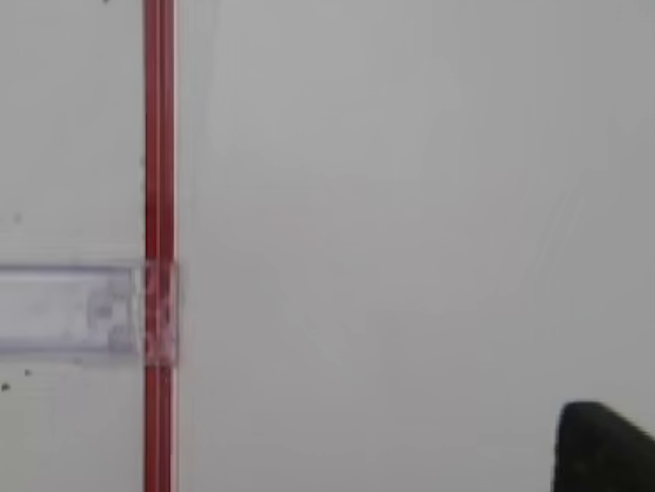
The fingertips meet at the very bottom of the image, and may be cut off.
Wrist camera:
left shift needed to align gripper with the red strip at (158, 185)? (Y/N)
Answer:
Y
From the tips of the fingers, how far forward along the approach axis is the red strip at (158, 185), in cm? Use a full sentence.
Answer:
In the pointing direction, the distance still to close between the jaws and the red strip at (158, 185) is 19.6 centimetres.
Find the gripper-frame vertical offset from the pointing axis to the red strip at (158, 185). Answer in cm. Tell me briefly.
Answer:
It's 2.6 centimetres down.
